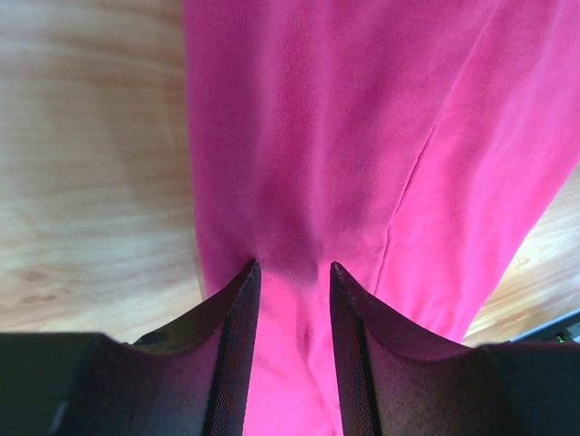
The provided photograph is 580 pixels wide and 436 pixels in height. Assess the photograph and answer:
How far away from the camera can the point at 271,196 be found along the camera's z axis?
0.412ft

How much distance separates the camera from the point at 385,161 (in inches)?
5.24

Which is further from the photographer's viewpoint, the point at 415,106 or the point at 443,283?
the point at 443,283

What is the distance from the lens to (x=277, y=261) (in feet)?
0.48

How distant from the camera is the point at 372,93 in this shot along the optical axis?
114 mm

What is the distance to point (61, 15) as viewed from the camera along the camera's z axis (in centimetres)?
7.7

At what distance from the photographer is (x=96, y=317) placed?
137mm

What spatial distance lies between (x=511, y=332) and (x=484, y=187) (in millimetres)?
301

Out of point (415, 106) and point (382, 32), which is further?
point (415, 106)

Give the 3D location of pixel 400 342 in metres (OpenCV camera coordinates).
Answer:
(0.022, 0.024, 0.069)

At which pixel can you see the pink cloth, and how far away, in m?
[363,136], 0.124 m

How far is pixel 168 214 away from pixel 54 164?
0.04m

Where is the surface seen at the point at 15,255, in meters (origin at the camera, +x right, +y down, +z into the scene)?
(-0.083, 0.011, 0.108)

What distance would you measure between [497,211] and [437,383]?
0.582 feet

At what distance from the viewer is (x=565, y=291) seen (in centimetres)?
36.4

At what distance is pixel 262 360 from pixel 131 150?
137mm

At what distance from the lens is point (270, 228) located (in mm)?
135

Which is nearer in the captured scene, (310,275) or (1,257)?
(1,257)
